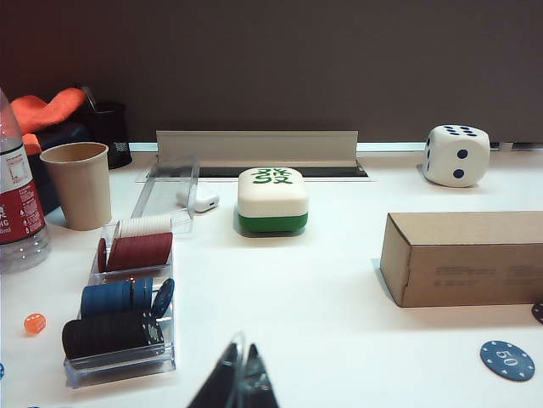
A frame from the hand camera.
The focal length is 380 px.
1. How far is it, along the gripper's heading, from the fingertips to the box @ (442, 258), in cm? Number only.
21.1
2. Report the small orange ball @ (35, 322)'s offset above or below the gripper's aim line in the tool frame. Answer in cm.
16.7 down
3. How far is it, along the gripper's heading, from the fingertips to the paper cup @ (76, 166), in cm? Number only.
34.6
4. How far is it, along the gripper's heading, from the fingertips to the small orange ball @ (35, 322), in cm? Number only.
17.2
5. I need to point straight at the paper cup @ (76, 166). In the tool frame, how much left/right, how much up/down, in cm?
22.8 to the left / 9.8 down
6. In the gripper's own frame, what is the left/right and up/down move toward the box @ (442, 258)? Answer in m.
0.151 to the right / 0.127 down
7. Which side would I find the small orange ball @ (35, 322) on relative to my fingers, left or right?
left
